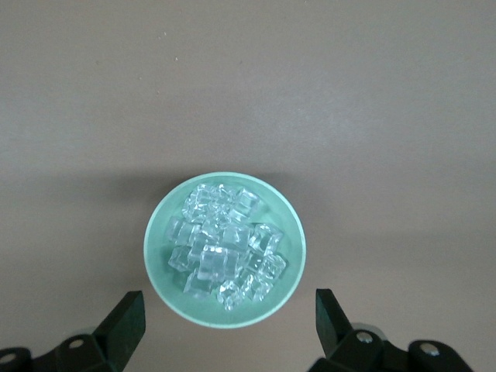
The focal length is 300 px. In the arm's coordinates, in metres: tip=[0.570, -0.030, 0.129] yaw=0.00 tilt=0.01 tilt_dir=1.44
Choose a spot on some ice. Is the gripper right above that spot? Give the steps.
Ice: pixel (223, 252)
Where the gripper would land: (236, 239)
Gap right in the image ≈ -0.013 m
Gap up in the image ≈ -0.012 m
Image right, in the arm's axes = (cos(yaw), sin(yaw)) = (cos(0.00), sin(0.00)) = (1.000, 0.000)
Image up, in the arm's axes = (-sin(yaw), cos(yaw)) = (0.000, 1.000)
Move = gap right · image right + gap up · image up = -0.013 · (1.000, 0.000) + (-0.012) · (0.000, 1.000) = (-0.013, -0.012) m
Target = tip + move = (0.570, -0.030) + (-0.013, -0.012) = (0.557, -0.042) m
Distance to move = √((-0.013)² + (-0.012)²) = 0.018 m
Lined up (within 0.02 m)? 0.018 < 0.02, so yes
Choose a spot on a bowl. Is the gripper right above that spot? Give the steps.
Bowl: pixel (156, 233)
Where the gripper would land: (236, 239)
Gap right in the image ≈ -0.068 m
Gap up in the image ≈ 0.011 m
Image right, in the arm's axes = (cos(yaw), sin(yaw)) = (cos(0.00), sin(0.00)) = (1.000, 0.000)
Image up, in the arm's axes = (-sin(yaw), cos(yaw)) = (0.000, 1.000)
Move = gap right · image right + gap up · image up = -0.068 · (1.000, 0.000) + 0.011 · (0.000, 1.000) = (-0.068, 0.011) m
Target = tip + move = (0.570, -0.030) + (-0.068, 0.011) = (0.502, -0.019) m
Distance to move = √((-0.068)² + 0.011²) = 0.069 m
Lined up (within 0.02 m)? 0.069 ≥ 0.02, so no
